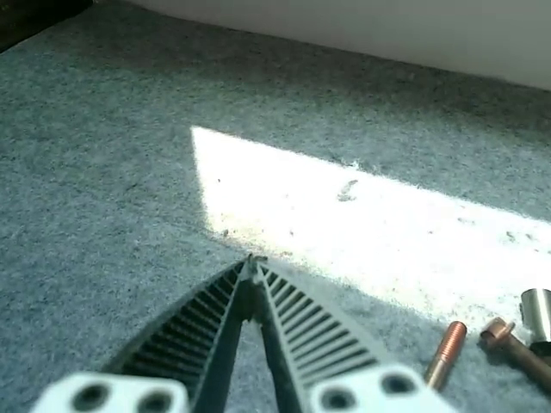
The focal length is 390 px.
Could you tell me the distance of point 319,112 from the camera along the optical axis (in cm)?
37.1

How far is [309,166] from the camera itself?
1.050 feet

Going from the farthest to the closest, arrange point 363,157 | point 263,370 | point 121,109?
point 121,109 → point 363,157 → point 263,370

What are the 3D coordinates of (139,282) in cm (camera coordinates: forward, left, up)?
(24.8, 8.6, -4.9)

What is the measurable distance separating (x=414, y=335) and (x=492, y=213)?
4.82 inches

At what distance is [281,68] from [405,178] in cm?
19.6

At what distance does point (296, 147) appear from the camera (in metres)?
0.336

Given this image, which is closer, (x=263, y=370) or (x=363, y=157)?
(x=263, y=370)

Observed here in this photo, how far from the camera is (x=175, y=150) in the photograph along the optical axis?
13.12 inches

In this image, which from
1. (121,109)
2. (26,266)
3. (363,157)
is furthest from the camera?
(121,109)

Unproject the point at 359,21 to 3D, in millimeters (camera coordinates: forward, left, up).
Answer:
(426, -92, 202)

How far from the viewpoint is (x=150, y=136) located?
0.345 m

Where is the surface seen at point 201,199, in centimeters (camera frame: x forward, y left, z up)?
(29.6, 5.6, 0.6)

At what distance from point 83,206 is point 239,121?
0.152 meters

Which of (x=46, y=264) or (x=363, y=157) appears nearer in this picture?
(x=46, y=264)

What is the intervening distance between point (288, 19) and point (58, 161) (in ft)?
0.972

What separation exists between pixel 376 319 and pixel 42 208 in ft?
0.815

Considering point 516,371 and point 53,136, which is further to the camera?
point 53,136

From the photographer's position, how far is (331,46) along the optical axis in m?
0.456

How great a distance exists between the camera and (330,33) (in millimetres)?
447

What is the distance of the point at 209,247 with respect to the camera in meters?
0.267

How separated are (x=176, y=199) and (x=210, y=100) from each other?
133 millimetres

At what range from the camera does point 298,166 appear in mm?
320
